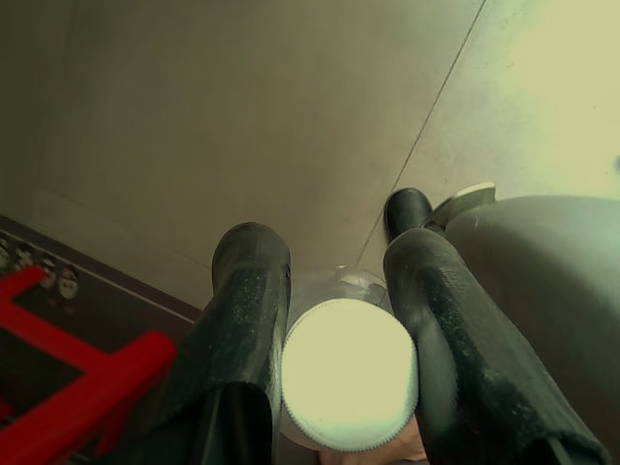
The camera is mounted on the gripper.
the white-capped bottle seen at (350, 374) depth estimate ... 6.9 cm
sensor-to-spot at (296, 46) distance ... 59.0 cm
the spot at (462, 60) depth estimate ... 56.7 cm
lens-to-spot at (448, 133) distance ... 59.2 cm
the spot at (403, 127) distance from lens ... 59.8 cm
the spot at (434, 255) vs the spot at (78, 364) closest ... the spot at (434, 255)
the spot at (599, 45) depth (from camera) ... 54.2 cm
